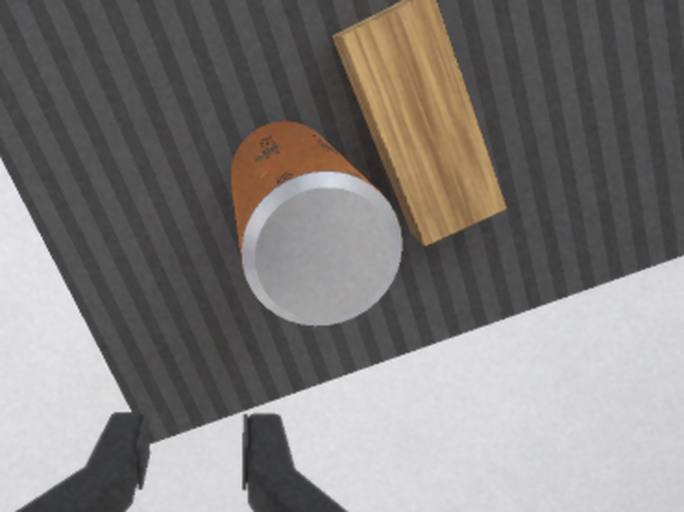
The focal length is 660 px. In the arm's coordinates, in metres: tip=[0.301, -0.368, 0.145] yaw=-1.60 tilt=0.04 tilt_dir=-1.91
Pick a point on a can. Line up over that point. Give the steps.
Can: at (311, 228)
Going straight down, the gripper lands at: (203, 228)
Gap right in the picture ~ 0.036 m
Gap up in the picture ~ 0.038 m
Picture right, in the arm's axes = (cos(yaw), sin(yaw)) = (cos(-1.60), sin(-1.60)) = (-0.029, -1.000)
Picture up, in the arm's axes = (-sin(yaw), cos(yaw)) = (1.000, -0.029)
Move = gap right * picture right + gap up * picture up = 0.036 * (-0.029, -1.000) + 0.038 * (1.000, -0.029) = (0.037, -0.037) m
Target = tip + move = (0.301, -0.368) + (0.037, -0.037) = (0.338, -0.405) m
Distance to move = sqrt(0.037**2 + (-0.037)**2) = 0.052 m
Lined up to begin with (within 0.02 m)? 0.052 >= 0.02, so no
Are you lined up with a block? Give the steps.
Block: at (420, 117)
Going straight down, the gripper lands at: (203, 228)
Gap right in the picture ~ 0.100 m
Gap up in the picture ~ 0.060 m
Picture right, in the arm's axes = (cos(yaw), sin(yaw)) = (cos(-1.60), sin(-1.60)) = (-0.029, -1.000)
Picture up, in the arm's axes = (-sin(yaw), cos(yaw)) = (1.000, -0.029)
Move = gap right * picture right + gap up * picture up = 0.100 * (-0.029, -1.000) + 0.060 * (1.000, -0.029) = (0.057, -0.102) m
Target = tip + move = (0.301, -0.368) + (0.057, -0.102) = (0.358, -0.470) m
Distance to move = sqrt(0.057**2 + (-0.102)**2) = 0.117 m
Lined up (within 0.02 m)? 0.117 >= 0.02, so no
